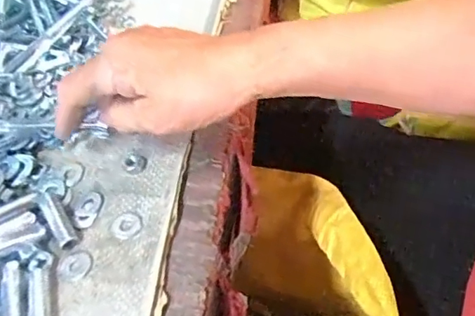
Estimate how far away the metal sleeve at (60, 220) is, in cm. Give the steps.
Edge pixels: (43, 192), (70, 245)
Physical span ≈ 3.9 cm
Apparent span = sqrt((70 - 43)^2 + (245 - 192)^2) = 59 px
Focal length ≈ 500 px
Depth = focal length * physical span / apparent span = 500 * 3.9 / 59 = 33.1 cm
